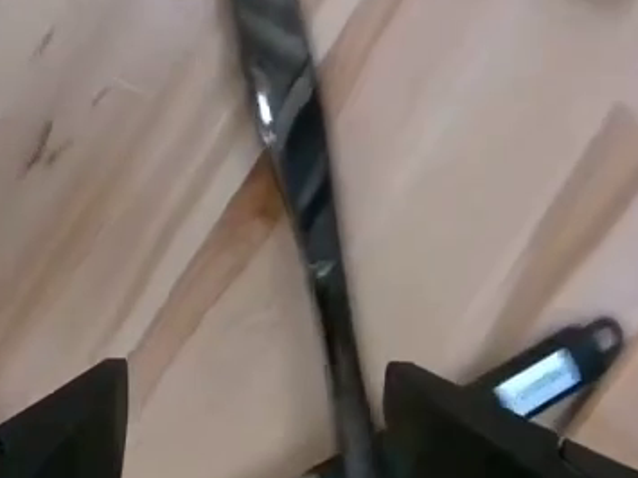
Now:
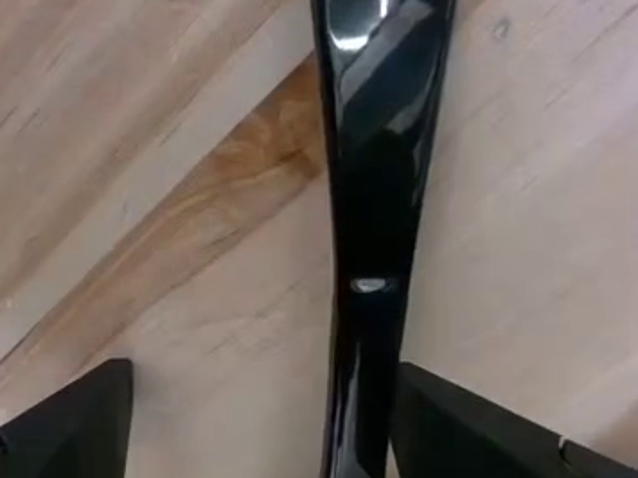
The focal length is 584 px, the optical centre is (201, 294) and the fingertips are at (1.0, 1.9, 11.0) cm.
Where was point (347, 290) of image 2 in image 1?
[314, 278]
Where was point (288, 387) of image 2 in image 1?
[292, 351]
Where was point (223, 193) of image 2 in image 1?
[229, 240]
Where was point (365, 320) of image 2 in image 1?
[327, 295]
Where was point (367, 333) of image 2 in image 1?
[331, 302]
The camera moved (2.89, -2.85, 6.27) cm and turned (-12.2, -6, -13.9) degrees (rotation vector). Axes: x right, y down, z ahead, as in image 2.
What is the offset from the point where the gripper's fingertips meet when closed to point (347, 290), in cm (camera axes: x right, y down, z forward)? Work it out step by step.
Same point in image 1: (314, 278)
Lens distortion: small
Corrected for the turn = (314, 278) rotated by (12.2, 6, 13.9) degrees = (398, 187)
Shift in y = 187 − 290 = -103 px
Pixels from centre = 187 − 294 = -107 px
Depth = (focal length × move down − pixels from centre × move ahead) ÷ shift = (584 × (-2.85) − (-107) × 6.27) ÷ (-103) = (-1664.4 − (-670.89)) ÷ (-103) = -993.51 ÷ (-103) = 9.6 cm
Right of the camera = (x − centre x) × depth ÷ focal length = (347 − 201) × 9.6 ÷ 584 = 2.4 cm
Down from the camera = (y − centre y) × depth ÷ focal length = (290 − 294) × 9.6 ÷ 584 = -0.1 cm
From the fingertips = (right, down, depth) − fingertips = (2.4, -0.1, 9.6) − (1.0, 1.9, 11.0) = (1.4, -2.0, -1.4) cm
Between the fingers? no
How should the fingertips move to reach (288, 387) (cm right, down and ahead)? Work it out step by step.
Same point in image 1: (292, 351)
Lens distortion: small
Corrected for the turn = (292, 351) rotated by (12.2, 6, 13.9) degrees = (354, 255)
Shift in y = 255 − 387 = -132 px
Pixels from centre = 255 − 294 = -39 px
Depth = (focal length × move down − pixels from centre × move ahead) ÷ shift = (584 × (-2.85) − (-39) × 6.27) ÷ (-132) = (-1664.4 − (-244.53)) ÷ (-132) = -1419.87 ÷ (-132) = 10.8 cm
Right of the camera = (x − centre x) × depth ÷ focal length = (288 − 201) × 10.8 ÷ 584 = 1.6 cm
Down from the camera = (y − centre y) × depth ÷ focal length = (387 − 294) × 10.8 ÷ 584 = 1.7 cm
From the fingertips = (right, down, depth) − fingertips = (1.6, 1.7, 10.8) − (1.0, 1.9, 11.0) = (0.6, -0.2, -0.2) cm
Between the fingers? yes
